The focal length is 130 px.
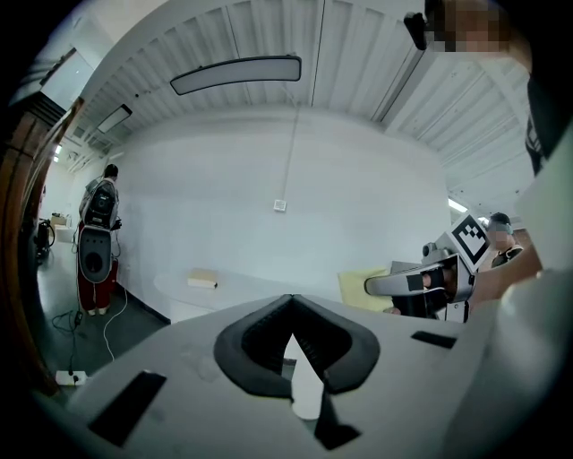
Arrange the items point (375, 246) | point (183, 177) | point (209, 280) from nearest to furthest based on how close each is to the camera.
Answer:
1. point (209, 280)
2. point (375, 246)
3. point (183, 177)

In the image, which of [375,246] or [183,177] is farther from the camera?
[183,177]

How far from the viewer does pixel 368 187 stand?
3.447 feet

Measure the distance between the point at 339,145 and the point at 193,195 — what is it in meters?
1.435

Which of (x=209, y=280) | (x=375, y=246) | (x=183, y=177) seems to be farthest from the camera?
(x=183, y=177)

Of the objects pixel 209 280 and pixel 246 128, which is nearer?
pixel 209 280

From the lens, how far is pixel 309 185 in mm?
1064

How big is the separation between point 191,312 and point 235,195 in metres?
0.887

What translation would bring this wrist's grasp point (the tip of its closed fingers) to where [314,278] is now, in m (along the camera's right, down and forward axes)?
(0.191, 0.318, 0.864)

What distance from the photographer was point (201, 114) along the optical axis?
1.225m

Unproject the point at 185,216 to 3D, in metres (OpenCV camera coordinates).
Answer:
(-0.939, -0.116, 1.065)

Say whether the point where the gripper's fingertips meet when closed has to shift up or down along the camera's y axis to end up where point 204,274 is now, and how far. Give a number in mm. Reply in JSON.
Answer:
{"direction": "down", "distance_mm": 203}

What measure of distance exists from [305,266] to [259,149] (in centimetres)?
109.6

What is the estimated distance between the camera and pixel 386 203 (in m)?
1.030

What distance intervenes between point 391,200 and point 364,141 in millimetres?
648

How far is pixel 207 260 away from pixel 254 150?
1.056 metres

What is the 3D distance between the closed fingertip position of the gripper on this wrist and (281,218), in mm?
939

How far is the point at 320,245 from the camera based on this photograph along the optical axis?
100.5 centimetres

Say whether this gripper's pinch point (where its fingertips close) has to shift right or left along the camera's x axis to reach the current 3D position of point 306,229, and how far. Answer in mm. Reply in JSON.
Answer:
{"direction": "right", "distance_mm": 132}

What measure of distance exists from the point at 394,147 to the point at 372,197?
0.733 meters

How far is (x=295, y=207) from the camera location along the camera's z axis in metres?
1.045

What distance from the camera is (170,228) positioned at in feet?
3.473

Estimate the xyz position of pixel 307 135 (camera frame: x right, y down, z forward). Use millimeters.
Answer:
(182, -883, 1125)

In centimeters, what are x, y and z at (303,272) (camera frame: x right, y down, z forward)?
(11.7, 32.9, 98.1)

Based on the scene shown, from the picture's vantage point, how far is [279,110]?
1.177 metres

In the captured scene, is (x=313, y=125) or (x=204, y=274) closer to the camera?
(x=204, y=274)

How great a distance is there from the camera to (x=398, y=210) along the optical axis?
102.1cm
